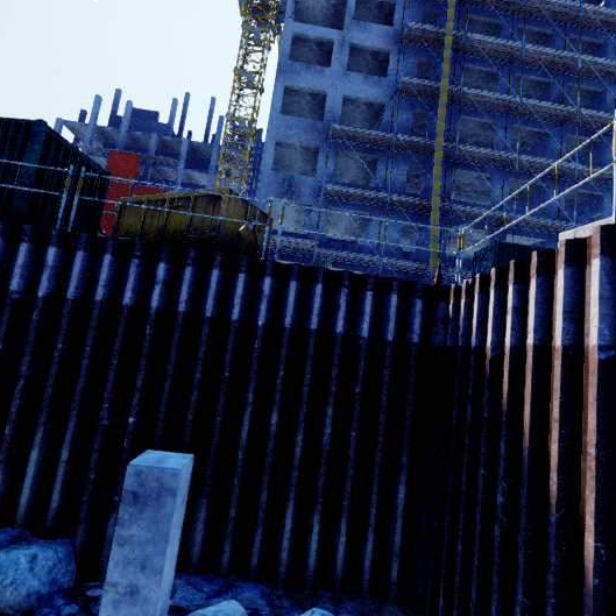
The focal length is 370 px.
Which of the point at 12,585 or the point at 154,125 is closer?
the point at 12,585

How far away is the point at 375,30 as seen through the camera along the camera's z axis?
1002 inches

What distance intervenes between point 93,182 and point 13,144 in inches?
77.8

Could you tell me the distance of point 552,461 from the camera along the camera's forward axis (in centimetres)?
400

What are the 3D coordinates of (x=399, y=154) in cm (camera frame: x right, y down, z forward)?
(621, -1035, 2451)

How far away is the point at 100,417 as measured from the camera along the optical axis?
680 cm

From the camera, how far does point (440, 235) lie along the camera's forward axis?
77.9ft

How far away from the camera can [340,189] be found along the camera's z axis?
2223cm

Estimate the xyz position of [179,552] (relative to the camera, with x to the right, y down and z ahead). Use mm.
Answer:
(-2226, 4270, 6734)

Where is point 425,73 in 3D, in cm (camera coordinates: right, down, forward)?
(900, -1786, 2759)

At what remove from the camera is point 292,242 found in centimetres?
2125

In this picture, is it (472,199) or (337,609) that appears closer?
(337,609)

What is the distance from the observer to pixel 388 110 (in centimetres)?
2484

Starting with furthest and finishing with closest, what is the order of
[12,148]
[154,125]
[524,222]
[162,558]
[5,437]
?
[154,125], [524,222], [12,148], [5,437], [162,558]

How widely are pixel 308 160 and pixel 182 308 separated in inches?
909

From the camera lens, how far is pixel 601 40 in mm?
26261

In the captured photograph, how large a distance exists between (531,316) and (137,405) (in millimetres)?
6503

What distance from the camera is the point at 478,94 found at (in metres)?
23.7

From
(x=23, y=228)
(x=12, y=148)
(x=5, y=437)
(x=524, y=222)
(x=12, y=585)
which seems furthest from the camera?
(x=524, y=222)

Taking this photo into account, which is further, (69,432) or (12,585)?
(69,432)

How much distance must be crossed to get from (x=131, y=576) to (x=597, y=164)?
35.2 meters

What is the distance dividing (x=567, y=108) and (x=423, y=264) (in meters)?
14.8

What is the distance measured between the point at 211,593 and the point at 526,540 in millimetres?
4899
